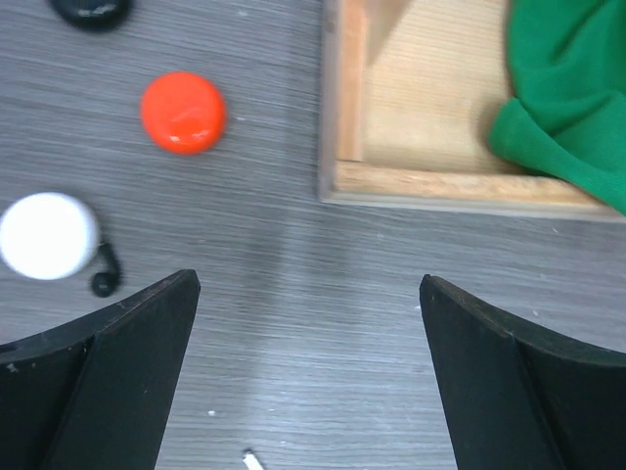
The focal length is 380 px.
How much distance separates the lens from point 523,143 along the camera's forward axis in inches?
9.32

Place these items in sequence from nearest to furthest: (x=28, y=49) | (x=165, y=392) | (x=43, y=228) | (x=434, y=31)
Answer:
1. (x=165, y=392)
2. (x=43, y=228)
3. (x=28, y=49)
4. (x=434, y=31)

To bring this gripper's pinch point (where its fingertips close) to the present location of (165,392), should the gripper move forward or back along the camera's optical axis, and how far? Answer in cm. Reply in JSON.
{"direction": "back", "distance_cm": 3.2}

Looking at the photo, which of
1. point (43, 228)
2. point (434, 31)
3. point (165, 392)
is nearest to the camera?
point (165, 392)

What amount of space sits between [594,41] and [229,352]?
0.327 m

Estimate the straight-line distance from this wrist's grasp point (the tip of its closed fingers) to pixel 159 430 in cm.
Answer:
7.0

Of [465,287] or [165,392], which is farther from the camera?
[465,287]

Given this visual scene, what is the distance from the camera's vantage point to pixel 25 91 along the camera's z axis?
0.227 meters

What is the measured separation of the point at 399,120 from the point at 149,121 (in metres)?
0.159

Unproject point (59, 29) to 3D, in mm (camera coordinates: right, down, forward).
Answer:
(-156, -126, 232)

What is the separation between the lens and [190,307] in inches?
5.55

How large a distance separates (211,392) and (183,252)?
0.288ft

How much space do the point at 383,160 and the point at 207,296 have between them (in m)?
0.144

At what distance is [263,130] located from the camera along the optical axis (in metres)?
0.249

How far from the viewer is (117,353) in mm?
89

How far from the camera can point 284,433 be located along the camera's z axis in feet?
0.788

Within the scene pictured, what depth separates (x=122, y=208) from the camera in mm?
232

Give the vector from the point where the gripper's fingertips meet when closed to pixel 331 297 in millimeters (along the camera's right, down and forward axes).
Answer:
(14, 22, 100)

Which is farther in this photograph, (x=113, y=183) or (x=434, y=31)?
(x=434, y=31)

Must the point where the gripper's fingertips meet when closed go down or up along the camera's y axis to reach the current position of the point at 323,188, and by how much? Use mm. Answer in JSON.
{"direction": "up", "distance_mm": 47}

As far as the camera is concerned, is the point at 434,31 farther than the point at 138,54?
Yes

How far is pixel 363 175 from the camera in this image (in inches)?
8.03

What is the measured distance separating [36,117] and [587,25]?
36.9cm

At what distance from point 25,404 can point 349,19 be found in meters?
0.216

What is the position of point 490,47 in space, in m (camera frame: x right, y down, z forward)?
(0.128, -0.136, 0.273)

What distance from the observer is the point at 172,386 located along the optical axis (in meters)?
0.124

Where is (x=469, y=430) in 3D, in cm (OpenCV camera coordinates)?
(4.3, 5.3, 10.4)
